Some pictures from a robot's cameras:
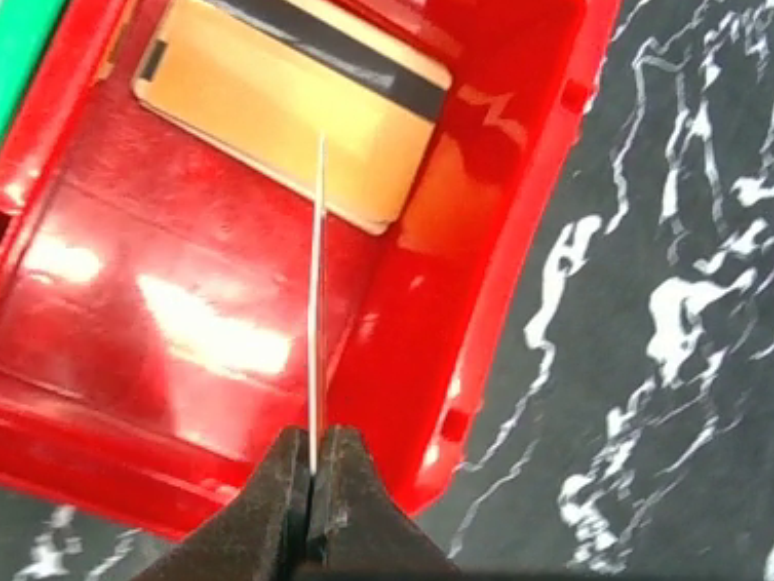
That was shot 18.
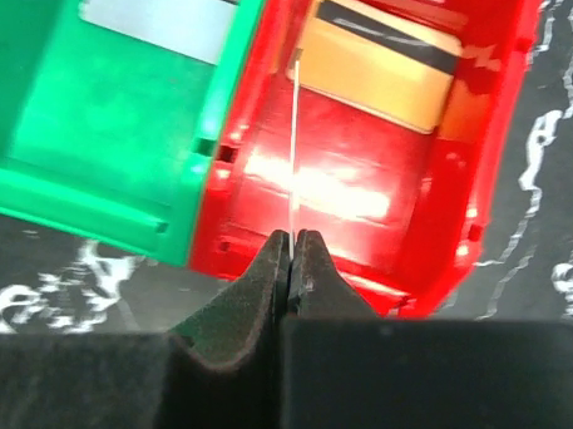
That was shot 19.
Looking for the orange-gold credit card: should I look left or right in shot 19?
right

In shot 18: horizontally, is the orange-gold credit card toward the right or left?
left

